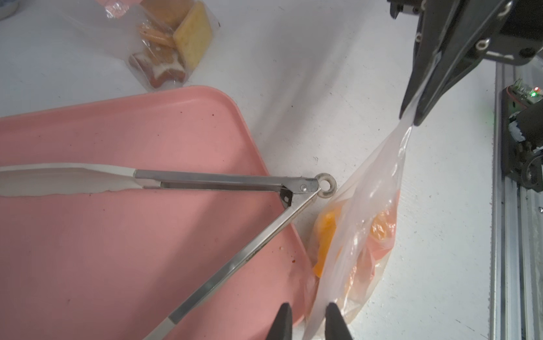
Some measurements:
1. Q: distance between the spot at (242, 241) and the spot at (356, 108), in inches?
It's about 8.1 inches.
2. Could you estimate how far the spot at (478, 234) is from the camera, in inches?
It's 9.5 inches away.
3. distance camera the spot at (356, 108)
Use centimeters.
Somewhere near 27.2 centimeters.
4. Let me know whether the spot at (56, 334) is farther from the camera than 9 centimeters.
yes
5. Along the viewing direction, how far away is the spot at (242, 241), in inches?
7.3 inches from the camera.
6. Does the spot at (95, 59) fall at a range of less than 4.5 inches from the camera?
no
